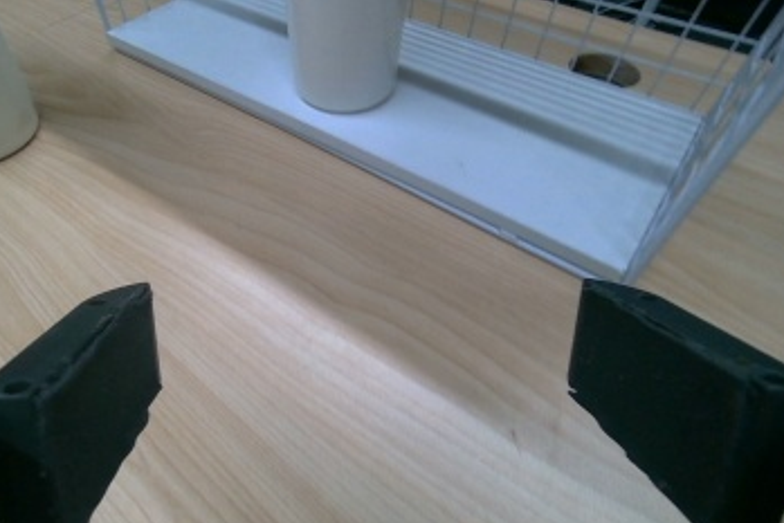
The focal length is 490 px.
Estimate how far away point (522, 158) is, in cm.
27.2
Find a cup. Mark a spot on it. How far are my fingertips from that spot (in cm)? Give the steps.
Where the fingertips would meet: pixel (361, 295), depth ≈ 11.2 cm
Cup: pixel (344, 30), depth ≈ 25.7 cm
Ahead = object depth - fingertip depth = 25.7 - 11.2 = 14.5 cm
Right of the fingertips ≈ 0.3 cm
Down from the fingertips ≈ -13.1 cm
Total distance = sqrt(ahead^2 + right^2 + down^2) = sqrt(14.5^2 + 0.3^2 + (-13.1)^2) = 19.5 cm
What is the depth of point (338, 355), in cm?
21.6
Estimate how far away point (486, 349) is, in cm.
21.7
